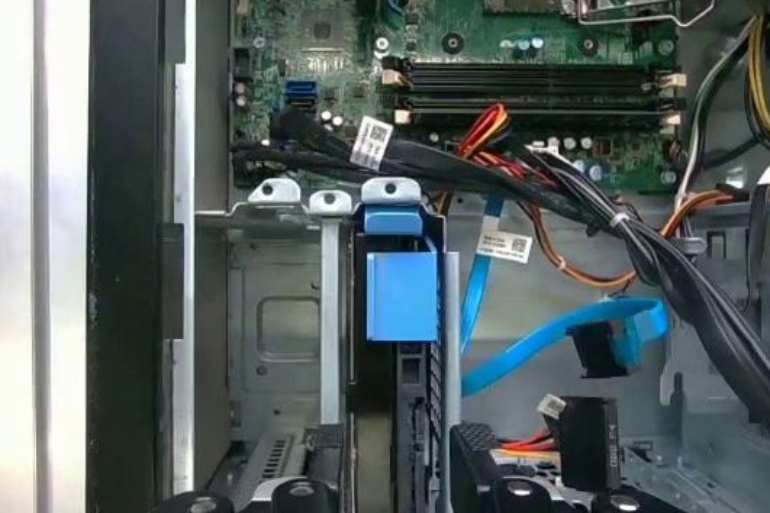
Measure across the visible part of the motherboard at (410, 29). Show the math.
Actual size: about 24.3 cm
Opposite edges: (233, 28), (676, 33)
Size in pixels = sqrt((676 - 233)^2 + (33 - 28)^2) = 443 px
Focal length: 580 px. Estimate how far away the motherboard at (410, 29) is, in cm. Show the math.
Depth = focal length * actual size / size in pixels = 580 * 24.3 / 443 = 31.8 cm
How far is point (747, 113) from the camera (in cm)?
29.6
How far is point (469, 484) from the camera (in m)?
0.125
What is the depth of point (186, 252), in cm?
15.9
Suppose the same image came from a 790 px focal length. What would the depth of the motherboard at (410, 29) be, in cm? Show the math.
Depth = focal length * actual size / size in pixels = 790 * 24.3 / 443 = 43.3 cm
